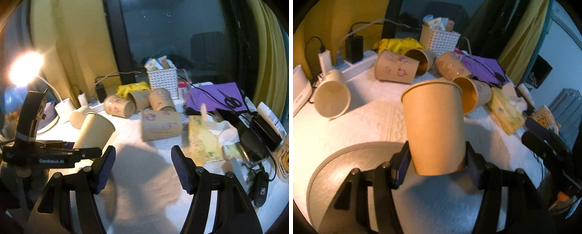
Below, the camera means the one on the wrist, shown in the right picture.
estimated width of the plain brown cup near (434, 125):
54 millimeters
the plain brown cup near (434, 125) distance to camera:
88 millimeters
